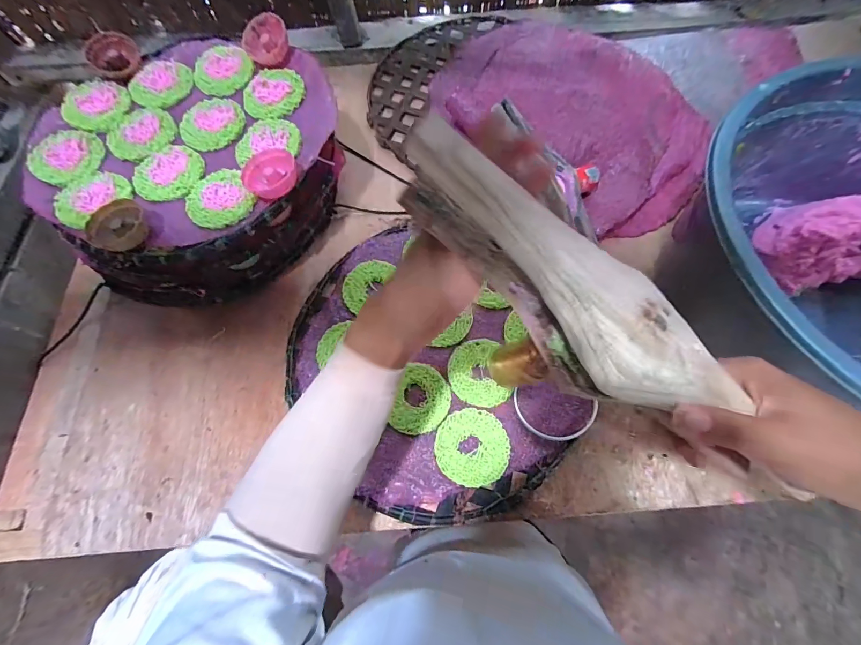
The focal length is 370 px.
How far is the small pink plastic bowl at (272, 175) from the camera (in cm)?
41.4
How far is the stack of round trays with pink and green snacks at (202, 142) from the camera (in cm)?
49.1
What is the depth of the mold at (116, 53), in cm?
48.9
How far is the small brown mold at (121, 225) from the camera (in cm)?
39.7
